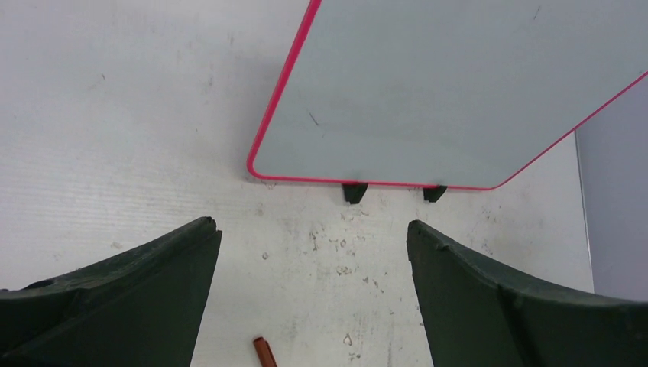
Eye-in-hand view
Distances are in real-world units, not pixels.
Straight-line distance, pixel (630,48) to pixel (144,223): 20 inches.
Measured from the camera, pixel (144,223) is 12 inches away.
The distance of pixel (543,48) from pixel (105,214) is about 16 inches.
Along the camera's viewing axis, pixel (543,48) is 12 inches out.
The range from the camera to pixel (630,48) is 13 inches.
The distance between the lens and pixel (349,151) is 13 inches.
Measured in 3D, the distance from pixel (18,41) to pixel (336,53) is 10 inches.
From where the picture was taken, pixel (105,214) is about 11 inches away.
